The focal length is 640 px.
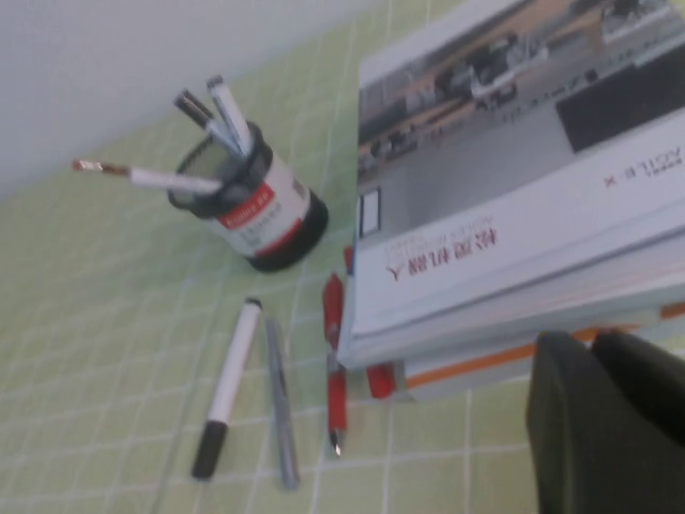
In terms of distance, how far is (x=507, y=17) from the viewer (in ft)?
1.515

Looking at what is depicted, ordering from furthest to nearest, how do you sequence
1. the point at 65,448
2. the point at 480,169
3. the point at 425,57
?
the point at 65,448 → the point at 425,57 → the point at 480,169

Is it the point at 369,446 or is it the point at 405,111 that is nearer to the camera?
the point at 369,446

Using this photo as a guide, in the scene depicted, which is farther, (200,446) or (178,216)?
(178,216)

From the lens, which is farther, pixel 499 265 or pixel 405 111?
pixel 405 111

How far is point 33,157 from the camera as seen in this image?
103.7 centimetres

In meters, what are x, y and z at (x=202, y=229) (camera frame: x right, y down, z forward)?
(-0.132, -0.035, 0.653)

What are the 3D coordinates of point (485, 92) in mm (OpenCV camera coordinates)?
(98, -111, 420)

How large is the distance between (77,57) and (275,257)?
1.737ft

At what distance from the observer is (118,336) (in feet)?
2.020

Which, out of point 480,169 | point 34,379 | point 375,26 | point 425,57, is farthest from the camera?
point 375,26

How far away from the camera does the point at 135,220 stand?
0.758 meters

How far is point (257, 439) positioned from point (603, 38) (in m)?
0.328

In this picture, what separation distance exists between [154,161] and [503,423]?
626 mm

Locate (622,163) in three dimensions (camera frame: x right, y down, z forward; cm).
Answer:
(14.0, -4.9, 31.6)

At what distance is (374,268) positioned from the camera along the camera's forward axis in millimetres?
372

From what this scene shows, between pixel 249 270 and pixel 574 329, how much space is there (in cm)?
30.8

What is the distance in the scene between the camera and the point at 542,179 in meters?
0.342

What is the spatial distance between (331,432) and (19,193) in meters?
0.900

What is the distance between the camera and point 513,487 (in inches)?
12.40

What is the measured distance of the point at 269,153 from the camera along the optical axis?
49.8 cm

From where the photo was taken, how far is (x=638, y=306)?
29.5 centimetres

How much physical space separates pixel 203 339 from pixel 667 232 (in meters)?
0.362
